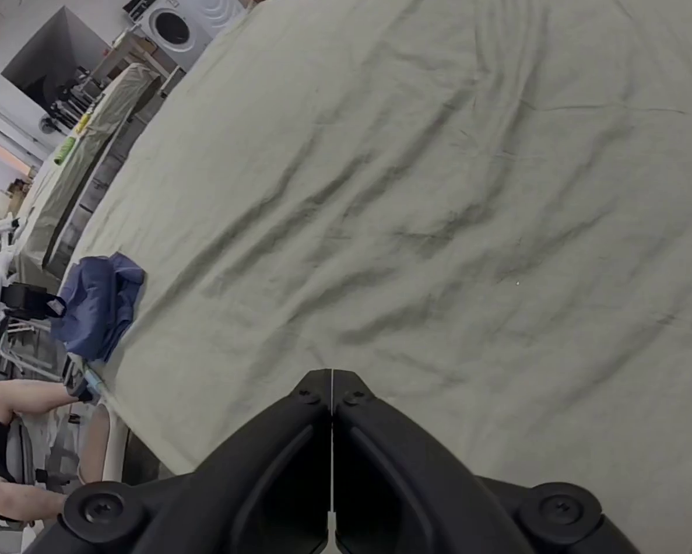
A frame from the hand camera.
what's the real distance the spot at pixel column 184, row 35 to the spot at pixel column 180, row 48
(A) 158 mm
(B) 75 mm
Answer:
(A) 158 mm
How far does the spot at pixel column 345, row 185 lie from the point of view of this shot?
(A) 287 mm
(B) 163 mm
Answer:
(A) 287 mm
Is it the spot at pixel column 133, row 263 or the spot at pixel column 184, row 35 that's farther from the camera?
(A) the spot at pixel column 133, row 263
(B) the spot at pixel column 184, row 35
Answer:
(B) the spot at pixel column 184, row 35
